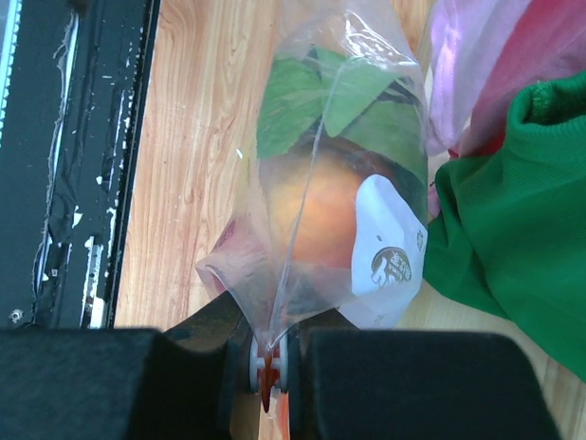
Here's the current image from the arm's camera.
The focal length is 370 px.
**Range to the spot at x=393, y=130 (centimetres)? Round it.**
15 cm

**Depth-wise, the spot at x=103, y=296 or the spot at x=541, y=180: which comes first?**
the spot at x=541, y=180

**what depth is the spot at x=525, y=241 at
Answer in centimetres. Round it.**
24 cm

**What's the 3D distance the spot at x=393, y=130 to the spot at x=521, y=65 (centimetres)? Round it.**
7 cm

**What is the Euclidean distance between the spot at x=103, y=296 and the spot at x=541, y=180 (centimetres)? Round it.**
37 cm

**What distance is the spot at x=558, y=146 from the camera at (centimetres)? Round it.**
12 cm

